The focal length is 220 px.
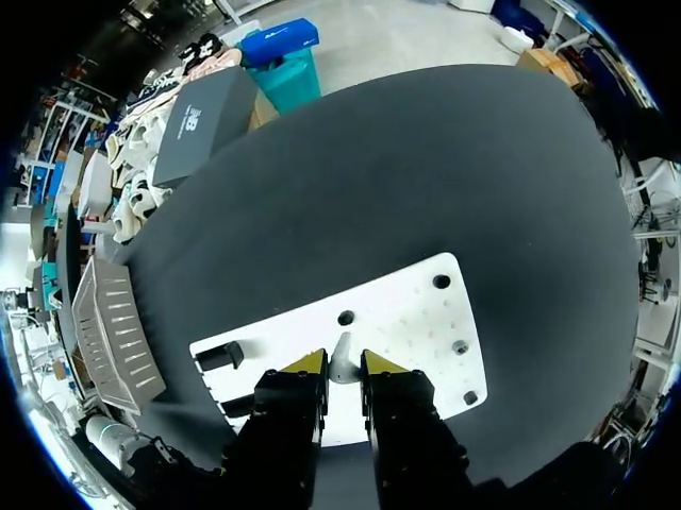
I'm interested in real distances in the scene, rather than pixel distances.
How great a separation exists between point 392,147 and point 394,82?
0.09 meters

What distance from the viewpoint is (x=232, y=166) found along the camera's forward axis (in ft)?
0.67

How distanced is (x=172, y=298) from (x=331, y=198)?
0.764 ft

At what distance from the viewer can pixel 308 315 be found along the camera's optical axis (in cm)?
18.5

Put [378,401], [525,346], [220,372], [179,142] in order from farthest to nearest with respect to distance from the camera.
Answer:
[179,142], [220,372], [525,346], [378,401]

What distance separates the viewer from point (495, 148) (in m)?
0.16

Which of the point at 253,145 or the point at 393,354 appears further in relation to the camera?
the point at 253,145

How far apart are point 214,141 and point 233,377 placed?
44.2 cm

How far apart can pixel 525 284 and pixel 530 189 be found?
0.10m

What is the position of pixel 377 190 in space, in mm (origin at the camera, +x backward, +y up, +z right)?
(-182, 65, 27)

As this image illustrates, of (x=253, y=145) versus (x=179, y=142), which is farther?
(x=179, y=142)

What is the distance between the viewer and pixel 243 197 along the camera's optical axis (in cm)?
20.1

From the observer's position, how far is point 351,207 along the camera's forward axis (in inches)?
7.30

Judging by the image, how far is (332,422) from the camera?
0.610 feet

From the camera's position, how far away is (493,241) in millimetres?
167

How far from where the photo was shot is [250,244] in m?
0.20

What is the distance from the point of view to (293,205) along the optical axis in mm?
193

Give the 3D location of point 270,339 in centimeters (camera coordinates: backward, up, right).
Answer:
(-19.1, -6.7, -6.8)

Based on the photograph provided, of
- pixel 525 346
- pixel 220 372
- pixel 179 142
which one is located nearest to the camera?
pixel 525 346

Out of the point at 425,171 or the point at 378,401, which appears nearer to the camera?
the point at 378,401

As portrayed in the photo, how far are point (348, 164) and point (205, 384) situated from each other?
294mm

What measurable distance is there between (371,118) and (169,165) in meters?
0.48

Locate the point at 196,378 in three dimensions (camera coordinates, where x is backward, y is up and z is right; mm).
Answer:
(-222, -149, -197)
